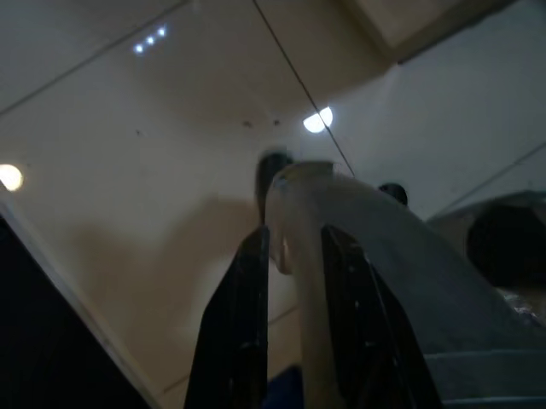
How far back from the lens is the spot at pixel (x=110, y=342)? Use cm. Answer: Approx. 63.2 cm
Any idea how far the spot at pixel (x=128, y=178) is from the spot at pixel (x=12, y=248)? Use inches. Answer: Approx. 8.9 in
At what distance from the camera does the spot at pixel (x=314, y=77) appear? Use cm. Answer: Approx. 61.4 cm
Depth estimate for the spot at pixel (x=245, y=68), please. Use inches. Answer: Approx. 23.5 in
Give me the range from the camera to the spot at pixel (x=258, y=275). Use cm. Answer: Approx. 8.9 cm
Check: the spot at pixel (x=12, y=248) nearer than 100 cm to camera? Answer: Yes
